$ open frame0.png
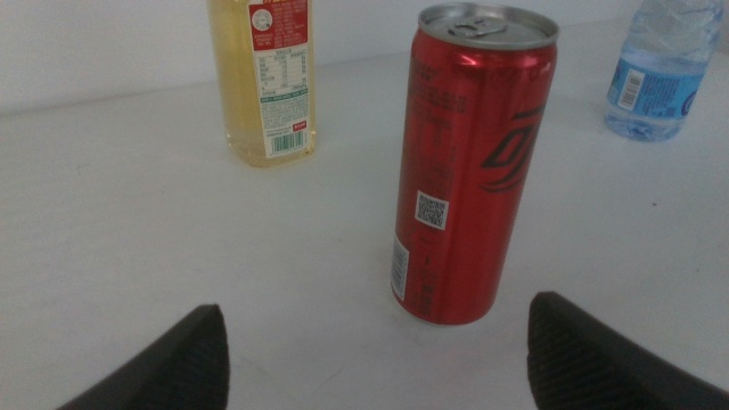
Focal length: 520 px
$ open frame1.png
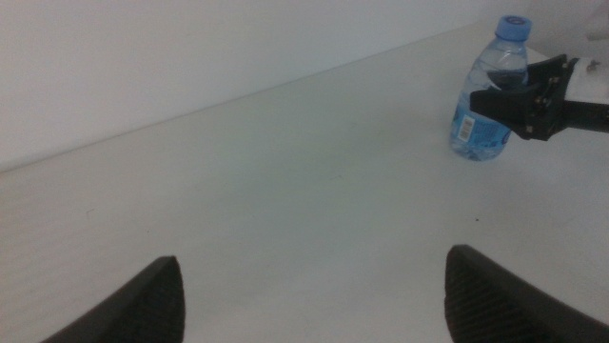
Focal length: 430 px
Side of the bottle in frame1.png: right.
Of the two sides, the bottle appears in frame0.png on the right.
